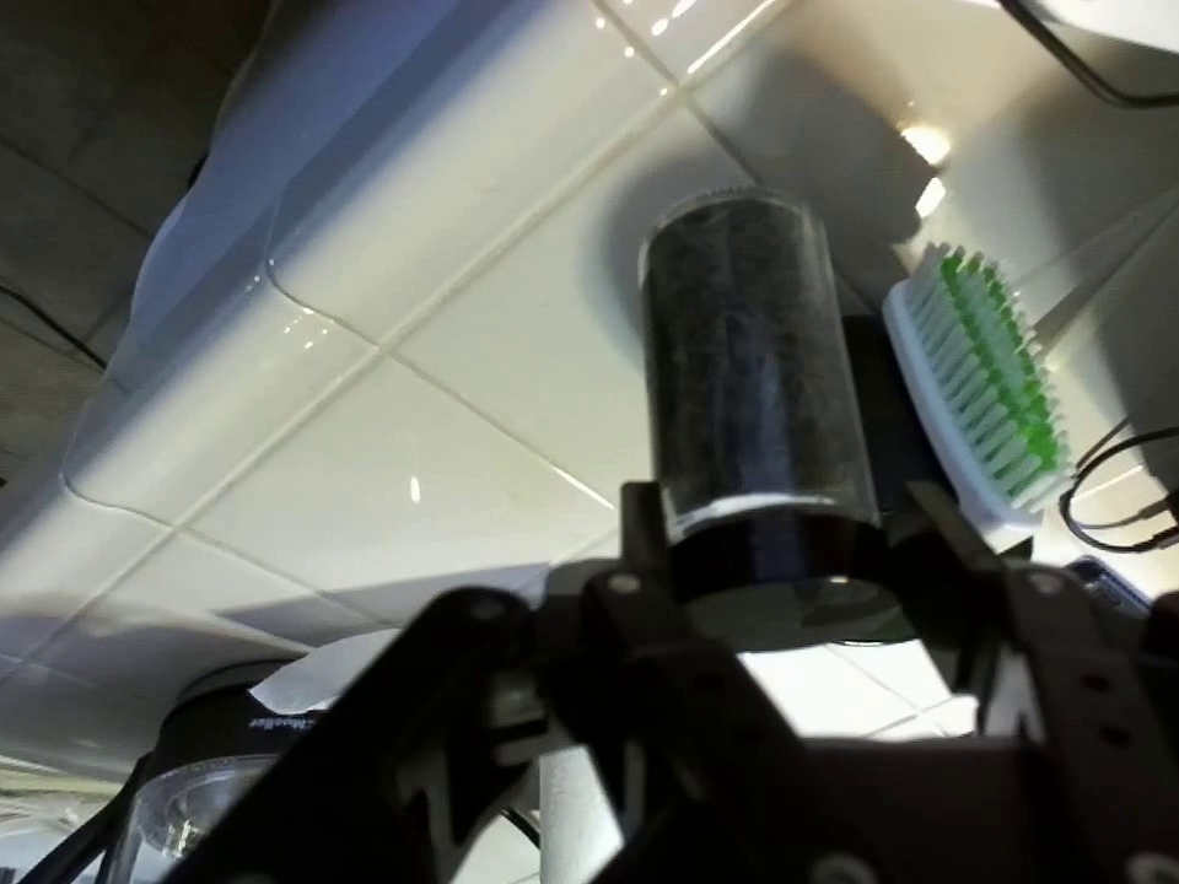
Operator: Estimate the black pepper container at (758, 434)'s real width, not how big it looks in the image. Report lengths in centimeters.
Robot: Around 4.2 centimeters
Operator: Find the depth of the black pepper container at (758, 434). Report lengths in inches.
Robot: Around 6.7 inches
